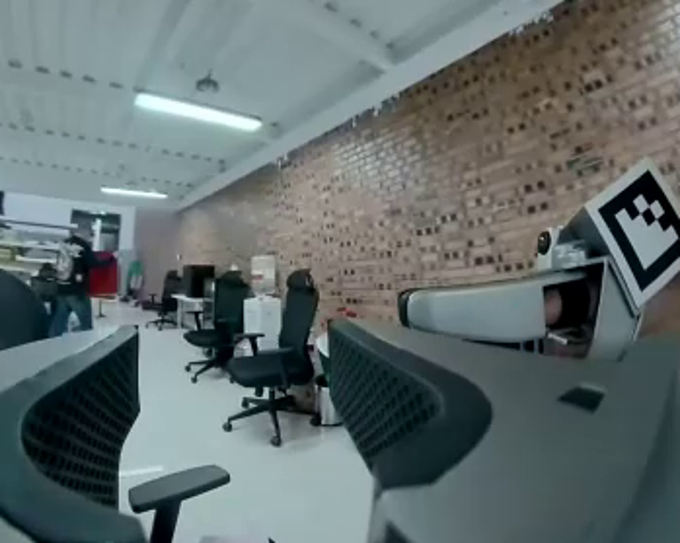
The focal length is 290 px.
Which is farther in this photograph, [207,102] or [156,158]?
[156,158]

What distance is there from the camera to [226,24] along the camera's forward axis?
1.53 m

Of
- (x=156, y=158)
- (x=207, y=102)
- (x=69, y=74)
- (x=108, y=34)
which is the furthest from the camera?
(x=156, y=158)

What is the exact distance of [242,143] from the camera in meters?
3.71

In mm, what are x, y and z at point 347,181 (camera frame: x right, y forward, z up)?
(95, 2663, 801)

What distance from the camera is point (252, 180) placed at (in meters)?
3.74

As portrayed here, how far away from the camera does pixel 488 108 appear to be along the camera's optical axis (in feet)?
5.94

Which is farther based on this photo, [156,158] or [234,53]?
[156,158]

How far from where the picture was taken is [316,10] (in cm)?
153.3

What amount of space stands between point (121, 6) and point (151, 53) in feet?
1.82

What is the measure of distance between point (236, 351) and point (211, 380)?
0.42 m

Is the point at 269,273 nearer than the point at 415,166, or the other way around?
the point at 415,166

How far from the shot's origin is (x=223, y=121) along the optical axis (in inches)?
89.83

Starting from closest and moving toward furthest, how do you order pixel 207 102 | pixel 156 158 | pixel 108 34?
pixel 108 34 < pixel 207 102 < pixel 156 158

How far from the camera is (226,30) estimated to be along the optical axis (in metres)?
1.59

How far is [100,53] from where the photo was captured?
1.39m

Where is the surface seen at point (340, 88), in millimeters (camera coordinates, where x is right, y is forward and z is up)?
(98, 2595, 1775)

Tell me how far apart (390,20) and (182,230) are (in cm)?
515.5

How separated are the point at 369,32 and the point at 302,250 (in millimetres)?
2168

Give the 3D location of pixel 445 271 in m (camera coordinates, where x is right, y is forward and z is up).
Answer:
(0.731, 2.175, -0.018)

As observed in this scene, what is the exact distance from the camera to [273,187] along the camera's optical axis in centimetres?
340.5

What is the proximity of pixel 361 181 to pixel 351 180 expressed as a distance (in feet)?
0.35

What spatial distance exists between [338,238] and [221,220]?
2.47m
